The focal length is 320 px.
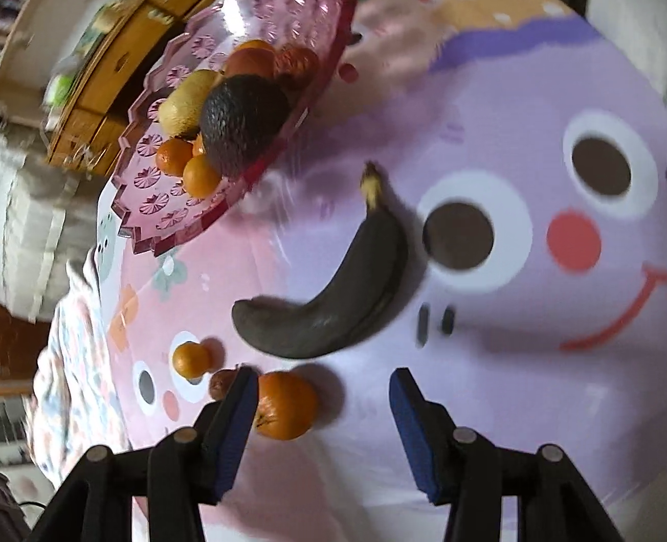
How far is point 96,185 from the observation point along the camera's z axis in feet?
3.843

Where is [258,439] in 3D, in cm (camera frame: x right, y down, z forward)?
(-5.9, 13.1, 21.4)

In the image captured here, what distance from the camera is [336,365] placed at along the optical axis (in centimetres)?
18.8

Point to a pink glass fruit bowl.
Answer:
(301, 8)

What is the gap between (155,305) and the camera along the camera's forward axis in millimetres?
301

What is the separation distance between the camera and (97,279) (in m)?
0.709

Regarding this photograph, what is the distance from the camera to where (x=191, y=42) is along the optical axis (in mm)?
245

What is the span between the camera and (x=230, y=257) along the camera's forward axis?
244mm

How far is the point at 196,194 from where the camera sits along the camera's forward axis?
0.218 m

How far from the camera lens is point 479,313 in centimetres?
15.0

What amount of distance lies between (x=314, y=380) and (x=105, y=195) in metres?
0.506

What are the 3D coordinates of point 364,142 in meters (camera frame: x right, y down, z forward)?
(0.021, -0.085, 0.194)

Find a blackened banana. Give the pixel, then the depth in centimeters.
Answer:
(337, 310), 16.2 centimeters

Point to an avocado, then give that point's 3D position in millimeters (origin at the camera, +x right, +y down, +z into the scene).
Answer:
[240, 126], at (-51, -81, 155)

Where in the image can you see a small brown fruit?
(221, 383)

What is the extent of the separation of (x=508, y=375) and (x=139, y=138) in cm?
37.7

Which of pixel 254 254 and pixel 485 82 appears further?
pixel 254 254

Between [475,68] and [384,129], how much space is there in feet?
0.259

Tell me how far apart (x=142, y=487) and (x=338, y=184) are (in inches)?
7.55

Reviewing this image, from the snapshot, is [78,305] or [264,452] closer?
[264,452]

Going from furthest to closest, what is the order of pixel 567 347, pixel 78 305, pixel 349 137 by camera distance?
pixel 78 305 > pixel 349 137 > pixel 567 347
